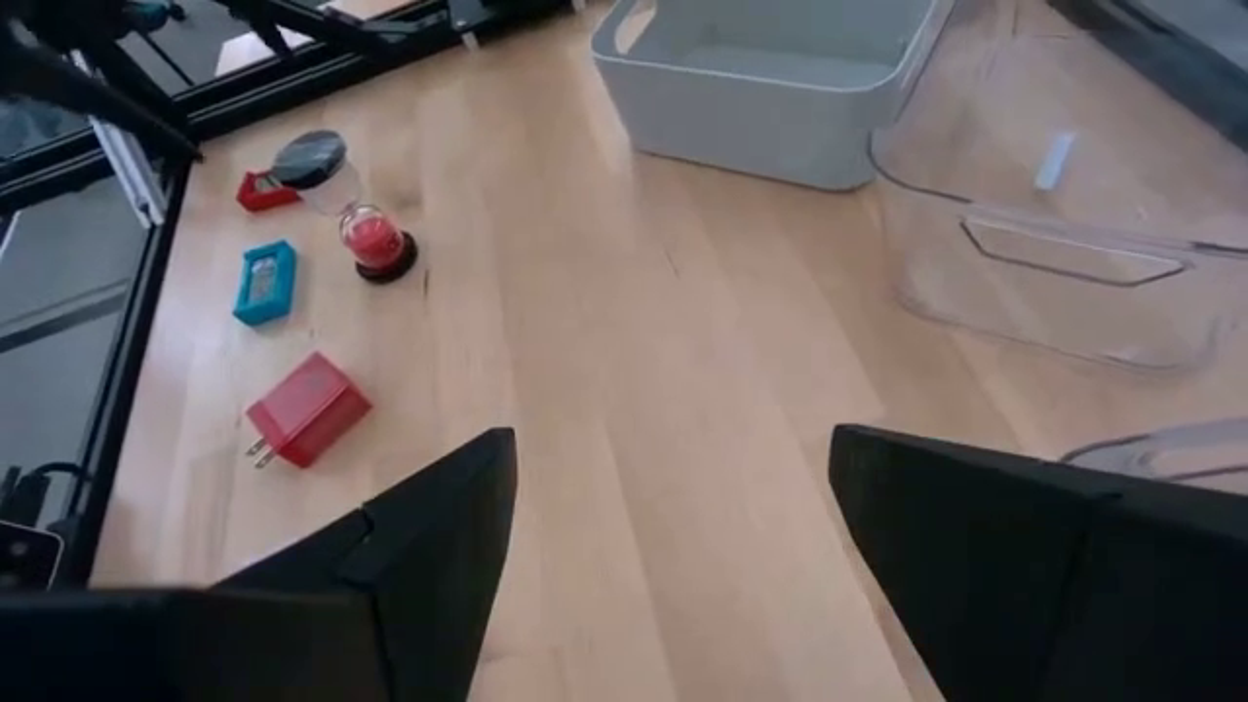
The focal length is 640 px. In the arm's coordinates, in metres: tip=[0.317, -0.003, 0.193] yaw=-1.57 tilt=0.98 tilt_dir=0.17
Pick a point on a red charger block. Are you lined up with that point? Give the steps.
Red charger block: at (314, 406)
Going straight down, the gripper lands at: (763, 650)
Error right in the image ≈ -0.243 m
Error up in the image ≈ 0.136 m
Image right, in the arm's axes = (cos(yaw), sin(yaw)) = (cos(-1.57), sin(-1.57)) = (0.001, -1.000)
Image up, in the arm's axes = (-sin(yaw), cos(yaw)) = (1.000, 0.001)
Move = error right × image right + error up × image up = -0.243 × (0.001, -1.000) + 0.136 × (1.000, 0.001) = (0.136, 0.243) m
Target = tip + move = (0.317, -0.003) + (0.136, 0.243) = (0.453, 0.240) m
Length of the move = √(0.136² + 0.243²) = 0.278 m
Lined up (within 0.02 m)? 0.278 ≥ 0.02, so no
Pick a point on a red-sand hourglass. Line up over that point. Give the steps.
Red-sand hourglass: at (314, 168)
Going straight down, the gripper lands at: (763, 650)
Error right in the image ≈ -0.222 m
Error up in the image ≈ 0.251 m
Image right, in the arm's axes = (cos(yaw), sin(yaw)) = (cos(-1.57), sin(-1.57)) = (0.001, -1.000)
Image up, in the arm's axes = (-sin(yaw), cos(yaw)) = (1.000, 0.001)
Move = error right × image right + error up × image up = -0.222 × (0.001, -1.000) + 0.251 × (1.000, 0.001) = (0.251, 0.222) m
Target = tip + move = (0.317, -0.003) + (0.251, 0.222) = (0.568, 0.219) m
Length of the move = √(0.251² + 0.222²) = 0.335 m
Lined up to begin with (within 0.02 m)? 0.335 ≥ 0.02, so no
